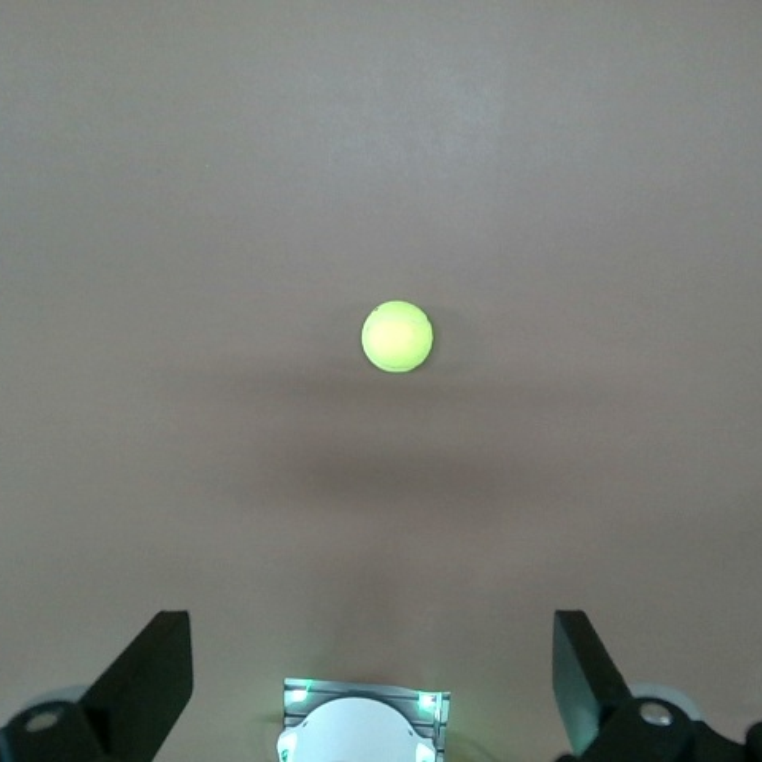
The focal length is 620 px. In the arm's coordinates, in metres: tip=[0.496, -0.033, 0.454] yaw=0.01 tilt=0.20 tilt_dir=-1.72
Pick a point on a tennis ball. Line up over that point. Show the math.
Tennis ball: pixel (396, 329)
Spot straight below the gripper: (415, 328)
Offset right in the image ~ -0.017 m
Offset up in the image ~ -0.001 m
Image right, in the arm's axes = (cos(yaw), sin(yaw)) = (cos(0.01), sin(0.01)) = (1.000, 0.010)
Image up, in the arm's axes = (-sin(yaw), cos(yaw)) = (-0.010, 1.000)
Move = offset right * image right + offset up * image up = -0.017 * (1.000, 0.010) + (-0.001) * (-0.010, 1.000) = (-0.017, -0.001) m
Target = tip + move = (0.496, -0.033) + (-0.017, -0.001) = (0.479, -0.034) m
Length of the move = sqrt((-0.017)**2 + (-0.001)**2) = 0.017 m
Already lined up (within 0.02 m)? 0.017 < 0.02, so yes
